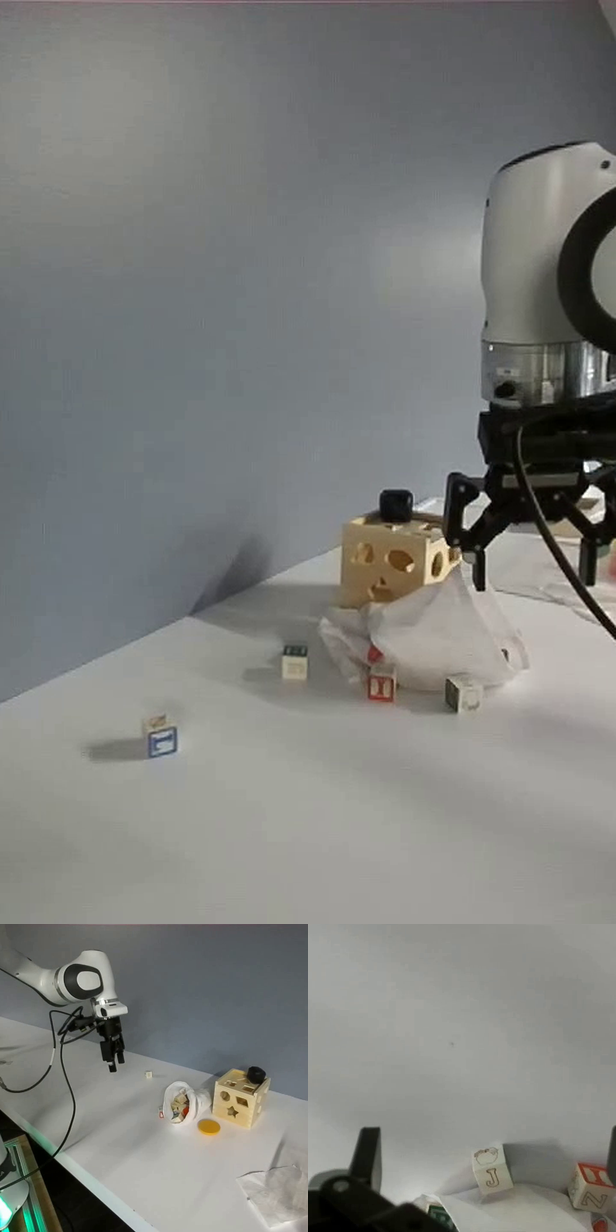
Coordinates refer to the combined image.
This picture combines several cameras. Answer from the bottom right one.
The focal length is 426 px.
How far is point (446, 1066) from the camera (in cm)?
36.6
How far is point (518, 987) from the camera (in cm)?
33.6
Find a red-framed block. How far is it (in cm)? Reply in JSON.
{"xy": [591, 1188], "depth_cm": 37.1}
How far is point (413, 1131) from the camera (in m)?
0.398
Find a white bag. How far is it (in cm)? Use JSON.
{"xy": [515, 1210], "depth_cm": 37.6}
